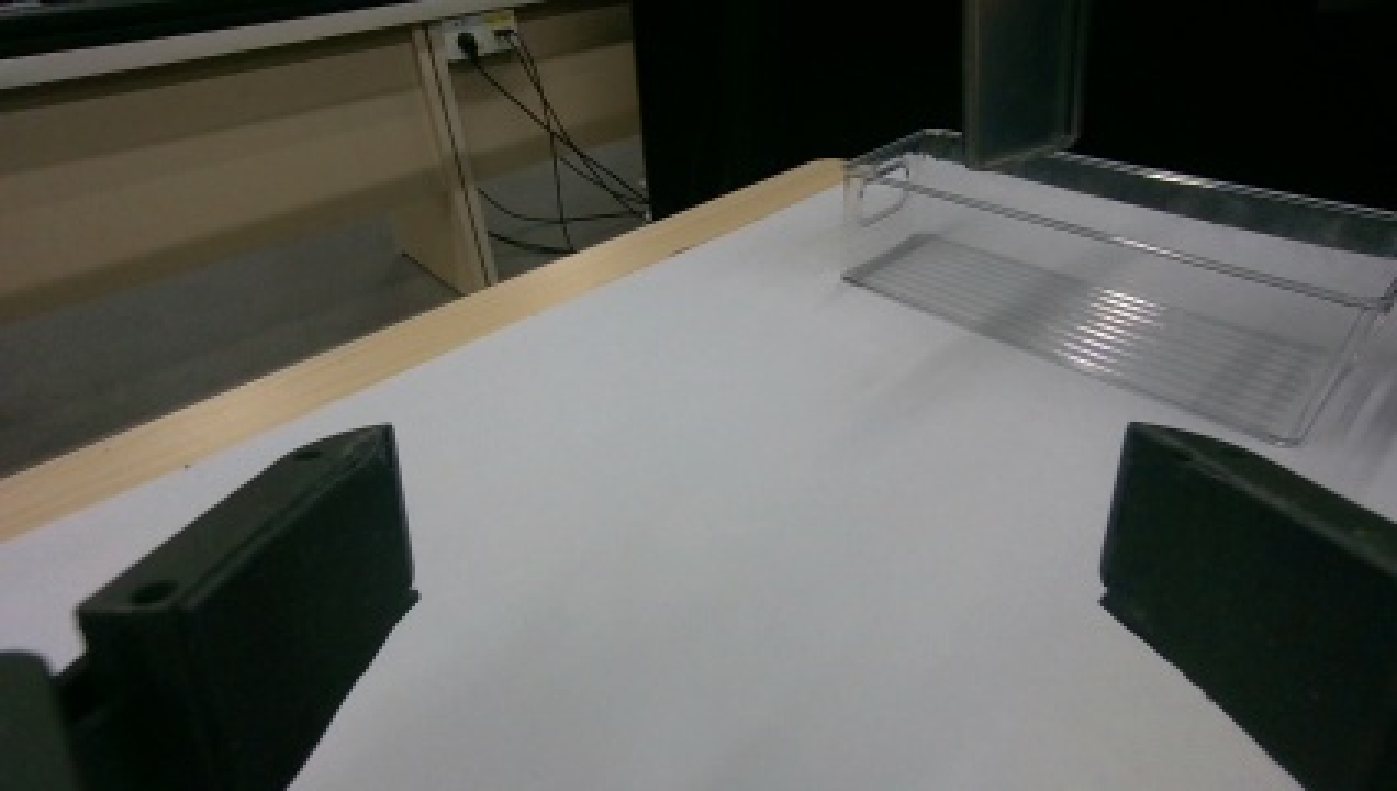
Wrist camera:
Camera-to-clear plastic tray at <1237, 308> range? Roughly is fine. About 31 centimeters.
